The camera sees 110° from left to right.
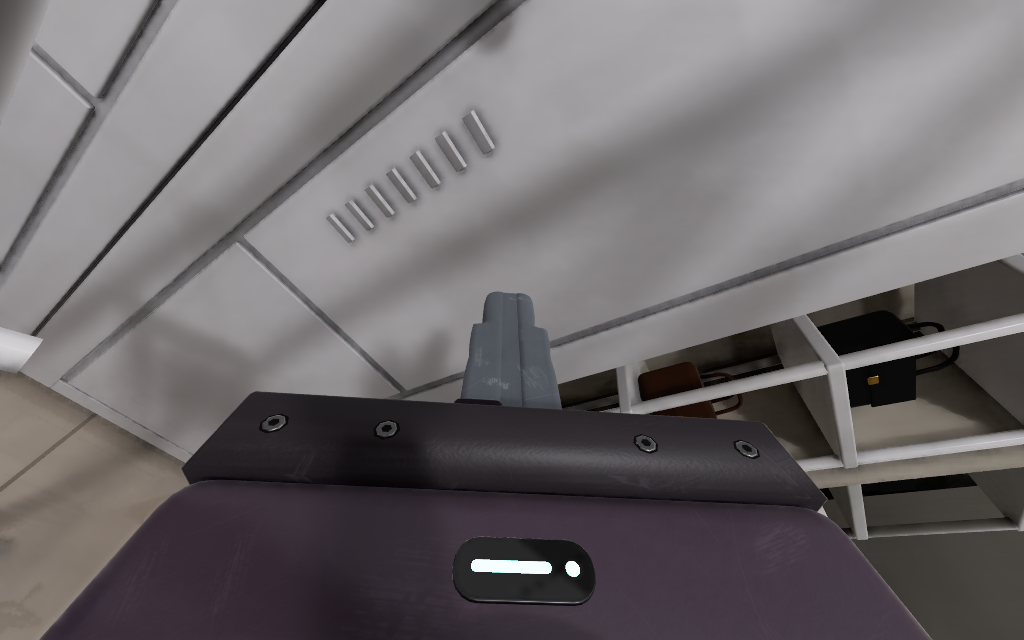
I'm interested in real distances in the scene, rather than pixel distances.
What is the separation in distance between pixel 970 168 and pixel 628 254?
228mm

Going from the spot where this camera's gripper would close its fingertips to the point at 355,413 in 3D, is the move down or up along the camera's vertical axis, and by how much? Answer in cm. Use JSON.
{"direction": "down", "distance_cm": 2.2}

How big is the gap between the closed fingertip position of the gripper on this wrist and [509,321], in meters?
0.03

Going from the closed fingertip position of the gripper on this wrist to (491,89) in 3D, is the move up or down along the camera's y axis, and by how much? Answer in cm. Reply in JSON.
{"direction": "up", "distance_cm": 16.3}

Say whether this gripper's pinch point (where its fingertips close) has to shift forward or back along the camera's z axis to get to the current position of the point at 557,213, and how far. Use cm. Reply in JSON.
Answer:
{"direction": "forward", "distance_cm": 14.8}

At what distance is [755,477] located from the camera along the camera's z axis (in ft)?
0.22

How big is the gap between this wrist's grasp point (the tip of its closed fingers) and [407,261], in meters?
0.23

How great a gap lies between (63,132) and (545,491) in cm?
54.2

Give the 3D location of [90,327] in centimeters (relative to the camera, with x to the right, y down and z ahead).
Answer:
(-61.0, 1.1, 52.4)

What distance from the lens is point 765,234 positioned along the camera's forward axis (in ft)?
0.97

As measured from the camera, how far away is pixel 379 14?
0.803 ft

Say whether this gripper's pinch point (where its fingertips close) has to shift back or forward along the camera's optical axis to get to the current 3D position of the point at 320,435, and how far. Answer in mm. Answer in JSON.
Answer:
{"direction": "back", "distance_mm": 98}

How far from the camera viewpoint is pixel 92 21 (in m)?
0.27

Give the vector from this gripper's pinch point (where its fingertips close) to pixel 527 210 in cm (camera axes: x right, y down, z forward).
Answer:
(1.5, -9.2, 15.1)

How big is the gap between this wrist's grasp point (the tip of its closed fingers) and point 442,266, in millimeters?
218

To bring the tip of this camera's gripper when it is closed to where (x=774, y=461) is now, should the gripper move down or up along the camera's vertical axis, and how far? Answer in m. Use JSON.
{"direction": "down", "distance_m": 0.031}

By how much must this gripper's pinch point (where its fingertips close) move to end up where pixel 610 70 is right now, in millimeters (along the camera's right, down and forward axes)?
(68, -165, 81)

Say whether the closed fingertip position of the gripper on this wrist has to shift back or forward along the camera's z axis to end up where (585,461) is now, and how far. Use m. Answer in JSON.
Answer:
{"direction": "back", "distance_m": 0.097}

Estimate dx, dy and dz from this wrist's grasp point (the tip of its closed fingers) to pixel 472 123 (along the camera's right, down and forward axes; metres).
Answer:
(-0.028, -0.145, 0.110)

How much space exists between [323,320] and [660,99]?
16.35 inches
